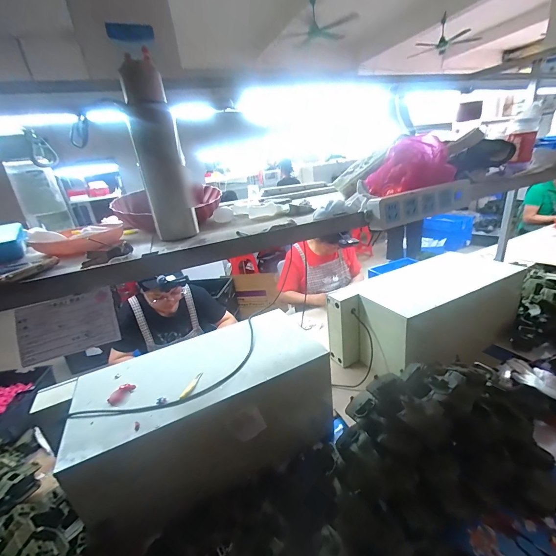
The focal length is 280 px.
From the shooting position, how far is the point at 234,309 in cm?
269.6

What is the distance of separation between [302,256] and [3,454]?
1.356 metres

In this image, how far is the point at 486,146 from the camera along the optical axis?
2.088ft

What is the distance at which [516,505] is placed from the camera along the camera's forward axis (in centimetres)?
59.4

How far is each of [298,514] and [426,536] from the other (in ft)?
0.775

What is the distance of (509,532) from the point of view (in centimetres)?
56.0

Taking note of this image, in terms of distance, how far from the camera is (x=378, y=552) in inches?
19.93

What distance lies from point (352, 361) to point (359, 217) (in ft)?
2.480

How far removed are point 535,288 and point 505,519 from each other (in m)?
0.909

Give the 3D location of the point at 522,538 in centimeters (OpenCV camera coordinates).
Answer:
(47.5, 50.4, 55.2)

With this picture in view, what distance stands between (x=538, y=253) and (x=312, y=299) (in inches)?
52.65

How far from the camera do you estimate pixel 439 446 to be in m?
0.552

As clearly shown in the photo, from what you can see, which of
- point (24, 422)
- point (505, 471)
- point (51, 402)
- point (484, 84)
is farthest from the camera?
point (484, 84)

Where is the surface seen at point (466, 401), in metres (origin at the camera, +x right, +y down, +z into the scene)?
(0.369, 0.241, 0.558)

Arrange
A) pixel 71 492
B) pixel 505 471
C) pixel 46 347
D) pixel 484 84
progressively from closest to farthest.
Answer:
pixel 46 347 → pixel 71 492 → pixel 505 471 → pixel 484 84

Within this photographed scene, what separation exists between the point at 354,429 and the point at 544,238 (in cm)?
178.0

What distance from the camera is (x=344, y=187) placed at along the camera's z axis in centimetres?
71.3

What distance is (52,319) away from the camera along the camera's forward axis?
0.321 m

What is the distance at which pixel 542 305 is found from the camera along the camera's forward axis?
3.401 ft

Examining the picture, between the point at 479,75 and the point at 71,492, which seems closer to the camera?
the point at 71,492

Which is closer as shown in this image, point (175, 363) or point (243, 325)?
point (175, 363)

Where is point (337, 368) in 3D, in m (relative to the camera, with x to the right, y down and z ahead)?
(0.224, 0.339, 1.063)

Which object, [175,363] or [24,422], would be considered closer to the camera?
[175,363]
